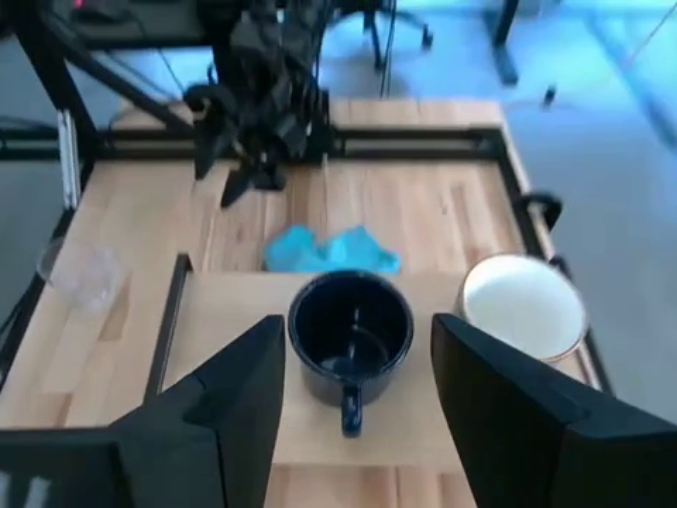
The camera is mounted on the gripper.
Euclidean distance, fingertips → the black mug at [350, 315]?
1: 7.8 centimetres
2: 16.0 centimetres
3: 32.7 centimetres
4: 3.8 centimetres
3
Tell me whether the white mug at [519, 302] sits left of the fingers.
1: Yes
2: No
2
I want to know how far the white mug at [519, 302] is from the camera.
1: 35.1 centimetres
2: 16.9 centimetres
1
